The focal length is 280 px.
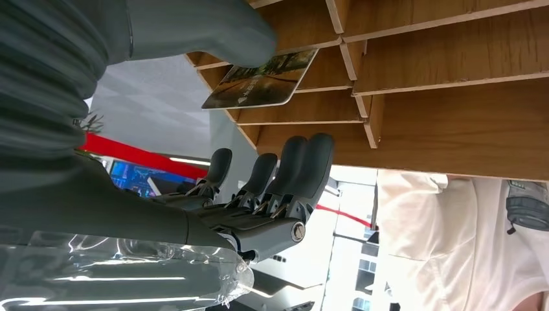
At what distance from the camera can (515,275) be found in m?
0.501

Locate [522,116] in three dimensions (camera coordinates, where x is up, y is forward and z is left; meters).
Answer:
(0.024, 0.156, -0.141)

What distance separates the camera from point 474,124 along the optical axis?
16.7 centimetres

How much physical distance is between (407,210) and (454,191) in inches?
3.53

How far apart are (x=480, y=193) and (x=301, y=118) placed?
1.548ft

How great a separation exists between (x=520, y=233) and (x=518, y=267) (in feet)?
0.201

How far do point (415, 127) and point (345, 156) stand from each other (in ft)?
0.164

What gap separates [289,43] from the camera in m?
0.151

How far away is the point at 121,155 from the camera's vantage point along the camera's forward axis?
881mm

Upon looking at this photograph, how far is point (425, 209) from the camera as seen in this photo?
1.567 ft

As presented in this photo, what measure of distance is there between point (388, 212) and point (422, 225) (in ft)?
0.192

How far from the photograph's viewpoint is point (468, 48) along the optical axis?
127mm

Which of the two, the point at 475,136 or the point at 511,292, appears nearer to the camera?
the point at 475,136

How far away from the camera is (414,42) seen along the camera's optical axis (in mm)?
142

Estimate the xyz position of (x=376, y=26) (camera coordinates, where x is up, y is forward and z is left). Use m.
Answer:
(0.060, 0.126, -0.047)

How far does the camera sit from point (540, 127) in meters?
0.150

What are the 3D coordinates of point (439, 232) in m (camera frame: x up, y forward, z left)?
(-0.126, 0.472, -0.284)

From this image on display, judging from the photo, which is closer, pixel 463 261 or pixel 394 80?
pixel 394 80

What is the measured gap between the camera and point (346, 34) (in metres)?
0.133

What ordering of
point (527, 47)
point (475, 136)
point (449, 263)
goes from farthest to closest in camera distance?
point (449, 263) → point (475, 136) → point (527, 47)

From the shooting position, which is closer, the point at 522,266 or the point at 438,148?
the point at 438,148

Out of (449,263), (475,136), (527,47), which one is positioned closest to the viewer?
(527,47)

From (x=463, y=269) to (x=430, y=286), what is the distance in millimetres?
61
